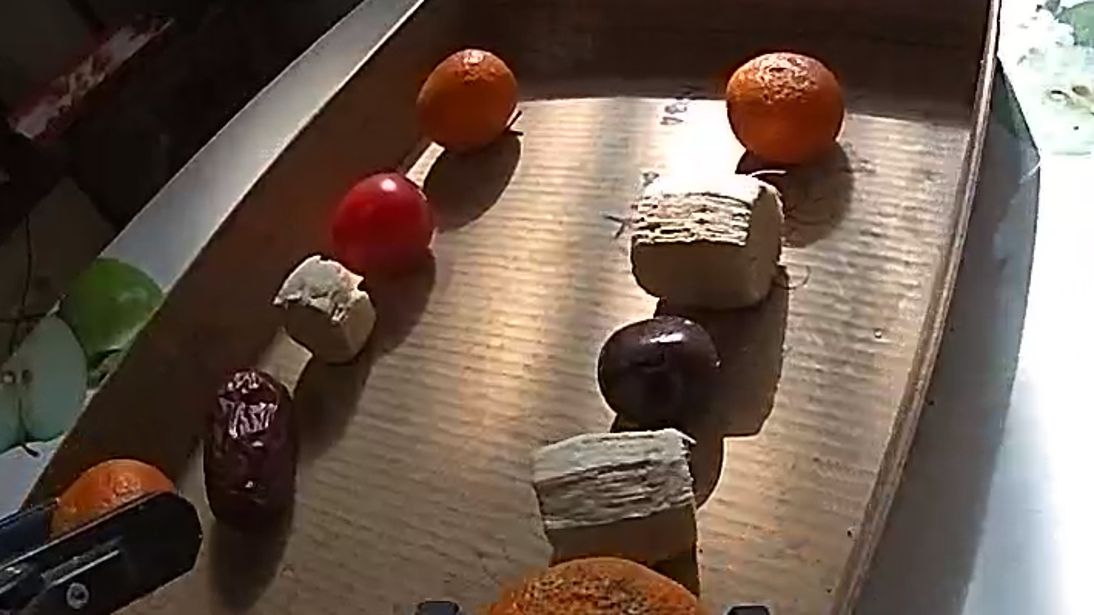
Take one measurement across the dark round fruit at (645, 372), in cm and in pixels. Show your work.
Actual size ≈ 2.6 cm
Edges: (598, 372), (717, 372)
Size in the image = 717 − 598 = 119 px
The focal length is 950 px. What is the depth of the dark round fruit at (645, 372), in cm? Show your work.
Depth = focal length × actual size / size in the image = 950 × 2.6 / 119 = 20.8 cm
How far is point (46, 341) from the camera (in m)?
0.31
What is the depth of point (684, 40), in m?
0.31
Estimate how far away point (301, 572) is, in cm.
22.8
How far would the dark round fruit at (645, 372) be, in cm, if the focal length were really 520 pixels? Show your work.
Depth = focal length × actual size / size in the image = 520 × 2.6 / 119 = 11.4 cm
